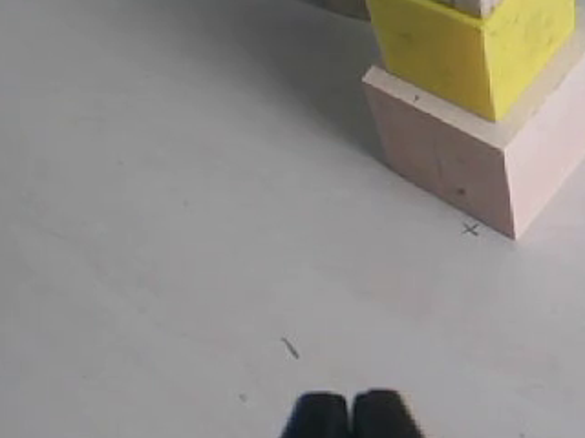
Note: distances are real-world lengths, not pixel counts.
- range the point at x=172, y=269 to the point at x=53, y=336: 7.1 cm
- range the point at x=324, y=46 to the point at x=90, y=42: 16.0 cm
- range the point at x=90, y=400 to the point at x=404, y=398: 15.9 cm
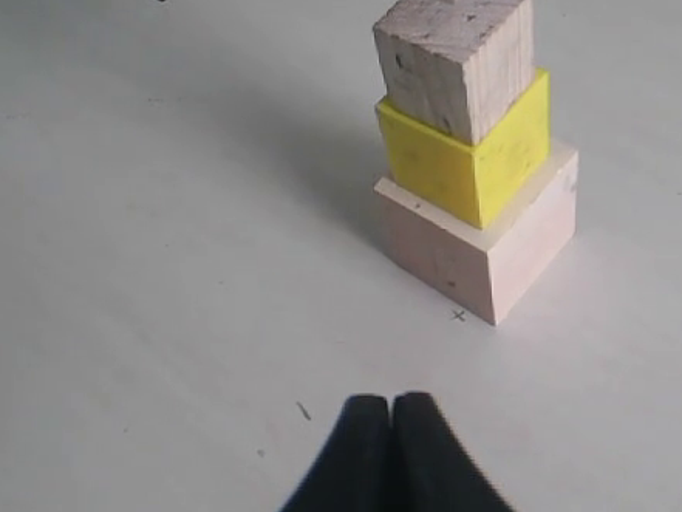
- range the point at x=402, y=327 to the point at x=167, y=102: 28.8 cm
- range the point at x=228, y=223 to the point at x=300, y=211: 5.2 cm
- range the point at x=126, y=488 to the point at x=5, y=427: 9.5 cm
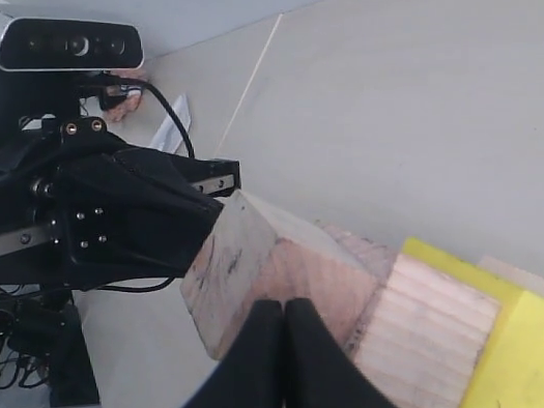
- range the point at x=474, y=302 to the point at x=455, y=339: 1.3 cm
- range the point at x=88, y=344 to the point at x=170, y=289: 31.7 cm
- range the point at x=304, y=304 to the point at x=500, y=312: 9.6 cm
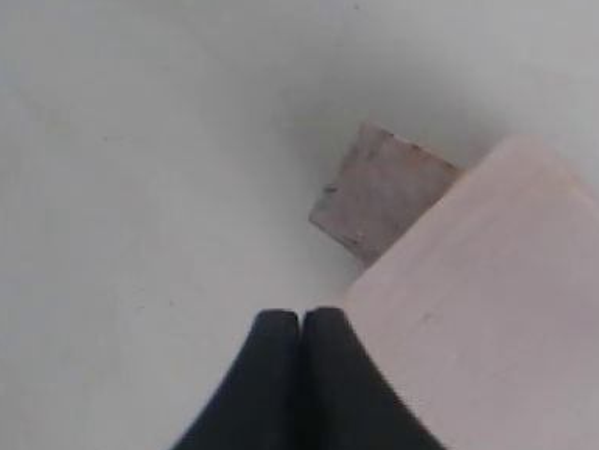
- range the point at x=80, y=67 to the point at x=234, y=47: 12.1 cm
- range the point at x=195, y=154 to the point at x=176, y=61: 5.7 cm
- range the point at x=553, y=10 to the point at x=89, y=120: 25.2 cm
